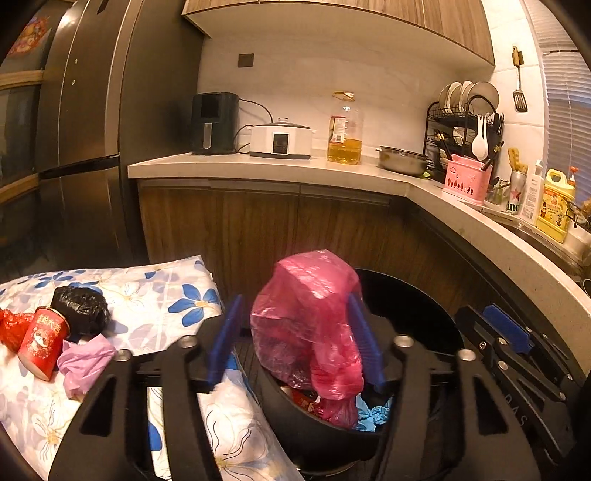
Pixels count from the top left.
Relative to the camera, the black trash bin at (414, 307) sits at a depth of 264 millimetres.
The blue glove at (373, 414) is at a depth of 210 millimetres.
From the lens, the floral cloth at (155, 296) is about 323 millimetres away.
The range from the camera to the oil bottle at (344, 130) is 877 millimetres.
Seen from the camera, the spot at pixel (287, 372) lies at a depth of 147 millimetres.
